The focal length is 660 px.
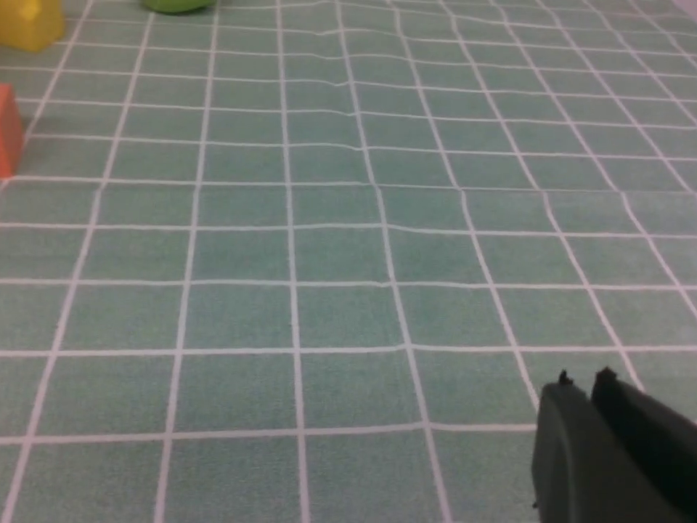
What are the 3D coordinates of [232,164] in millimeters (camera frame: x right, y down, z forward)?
(-66, -55, 372)

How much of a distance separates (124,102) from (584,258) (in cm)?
28.7

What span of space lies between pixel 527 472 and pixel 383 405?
0.186 feet

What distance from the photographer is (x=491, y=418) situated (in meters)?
0.26

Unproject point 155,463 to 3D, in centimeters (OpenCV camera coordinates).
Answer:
(-6.7, 7.1, 22.7)

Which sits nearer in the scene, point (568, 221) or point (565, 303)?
point (565, 303)

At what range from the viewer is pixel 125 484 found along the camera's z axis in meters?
0.22

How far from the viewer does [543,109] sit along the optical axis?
1.488 ft

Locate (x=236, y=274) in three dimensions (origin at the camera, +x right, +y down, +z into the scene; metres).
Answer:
(-0.052, 0.006, 0.304)

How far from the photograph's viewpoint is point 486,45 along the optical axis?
524 mm

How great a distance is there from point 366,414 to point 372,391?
0.01 metres

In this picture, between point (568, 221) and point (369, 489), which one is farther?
point (568, 221)

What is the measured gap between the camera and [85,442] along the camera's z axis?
231 millimetres

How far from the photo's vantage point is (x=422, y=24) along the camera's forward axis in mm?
543

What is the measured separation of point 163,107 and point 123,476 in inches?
10.13

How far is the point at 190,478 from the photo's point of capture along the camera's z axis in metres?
0.23

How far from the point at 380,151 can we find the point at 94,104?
0.587 feet

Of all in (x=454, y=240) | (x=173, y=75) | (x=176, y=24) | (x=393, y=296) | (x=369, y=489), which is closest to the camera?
(x=369, y=489)

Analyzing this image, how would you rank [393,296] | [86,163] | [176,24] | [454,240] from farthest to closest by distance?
[176,24], [86,163], [454,240], [393,296]

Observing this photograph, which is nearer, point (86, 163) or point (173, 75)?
point (86, 163)

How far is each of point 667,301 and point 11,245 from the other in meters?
0.31

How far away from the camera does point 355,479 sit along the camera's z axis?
0.755 ft

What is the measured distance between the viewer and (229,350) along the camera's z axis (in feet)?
0.88
